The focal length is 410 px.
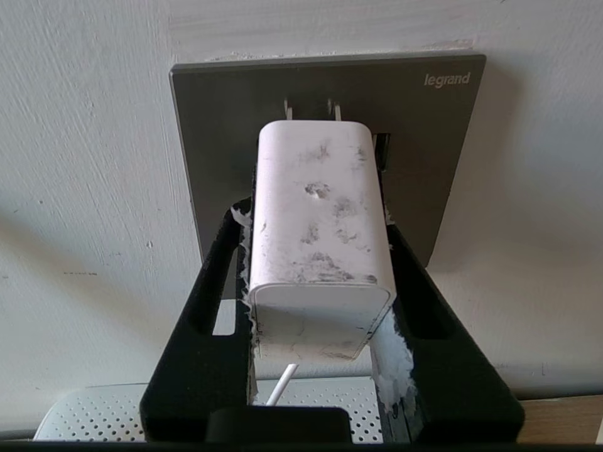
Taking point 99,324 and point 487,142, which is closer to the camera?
point 487,142

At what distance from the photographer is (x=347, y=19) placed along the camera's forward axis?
113 millimetres

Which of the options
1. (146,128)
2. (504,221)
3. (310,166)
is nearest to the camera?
(310,166)

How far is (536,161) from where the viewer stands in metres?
0.147

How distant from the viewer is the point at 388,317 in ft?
0.297

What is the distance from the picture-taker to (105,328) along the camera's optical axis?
6.87 inches

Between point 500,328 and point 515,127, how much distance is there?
0.105m

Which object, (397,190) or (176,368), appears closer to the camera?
(176,368)

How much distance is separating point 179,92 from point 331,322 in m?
0.072

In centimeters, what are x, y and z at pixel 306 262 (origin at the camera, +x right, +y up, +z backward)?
(0.1, -0.8, -8.6)

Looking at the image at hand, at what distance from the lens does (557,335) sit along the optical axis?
0.681 feet

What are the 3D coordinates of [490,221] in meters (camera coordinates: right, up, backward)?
(0.071, 0.002, -0.160)

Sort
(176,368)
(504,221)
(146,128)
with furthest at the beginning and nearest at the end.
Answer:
(504,221) > (146,128) > (176,368)

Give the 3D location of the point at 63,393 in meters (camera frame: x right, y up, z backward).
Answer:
(-0.122, -0.086, -0.199)

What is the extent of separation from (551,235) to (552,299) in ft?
0.130

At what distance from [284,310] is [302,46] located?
0.073 meters

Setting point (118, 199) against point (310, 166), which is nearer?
point (310, 166)

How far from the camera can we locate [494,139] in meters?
0.140

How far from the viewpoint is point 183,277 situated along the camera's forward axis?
162 millimetres

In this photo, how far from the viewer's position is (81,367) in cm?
18.9

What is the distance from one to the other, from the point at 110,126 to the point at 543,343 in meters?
0.218

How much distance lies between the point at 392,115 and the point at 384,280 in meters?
0.056

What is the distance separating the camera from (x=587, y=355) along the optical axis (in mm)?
220
